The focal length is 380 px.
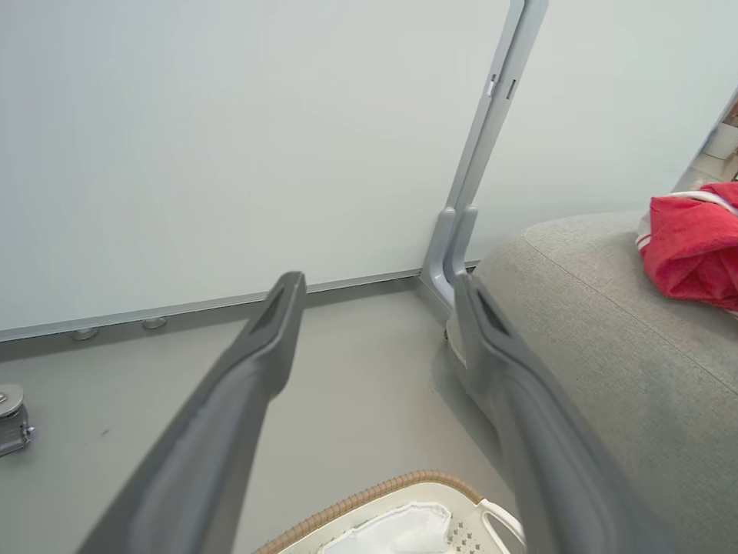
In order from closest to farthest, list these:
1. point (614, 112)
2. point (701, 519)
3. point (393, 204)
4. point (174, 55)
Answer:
point (701, 519)
point (174, 55)
point (393, 204)
point (614, 112)

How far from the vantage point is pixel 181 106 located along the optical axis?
42.7 cm

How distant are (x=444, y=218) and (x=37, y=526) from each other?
71.7cm

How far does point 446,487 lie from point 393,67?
0.529 metres

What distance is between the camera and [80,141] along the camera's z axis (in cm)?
39.7

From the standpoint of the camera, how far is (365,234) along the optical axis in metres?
0.684

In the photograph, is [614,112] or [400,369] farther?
[614,112]

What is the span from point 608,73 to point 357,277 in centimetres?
64.2

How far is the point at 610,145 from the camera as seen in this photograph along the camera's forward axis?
86.5 cm

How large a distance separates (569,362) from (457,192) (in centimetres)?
40.8

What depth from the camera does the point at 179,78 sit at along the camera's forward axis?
40.9 centimetres

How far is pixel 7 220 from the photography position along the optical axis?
0.406 meters

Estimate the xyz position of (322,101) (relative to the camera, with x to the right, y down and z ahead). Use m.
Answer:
(-0.062, -0.237, 0.504)

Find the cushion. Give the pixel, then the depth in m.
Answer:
(645, 400), 0.367 m

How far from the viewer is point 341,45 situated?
18.54 inches

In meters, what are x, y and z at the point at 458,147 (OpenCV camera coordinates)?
(0.160, -0.231, 0.666)

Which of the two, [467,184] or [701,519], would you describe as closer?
[701,519]

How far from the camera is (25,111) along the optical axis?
0.358m
